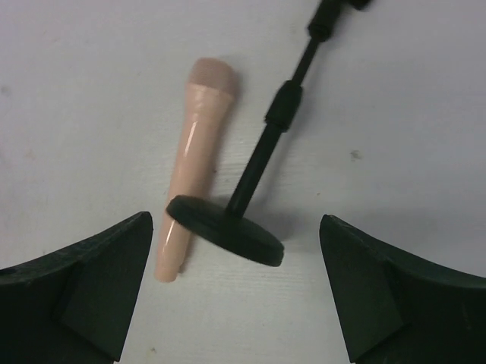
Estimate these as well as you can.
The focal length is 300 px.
The gap between the jaw tips and the black round disc @ (238,235) is about 67 millimetres.
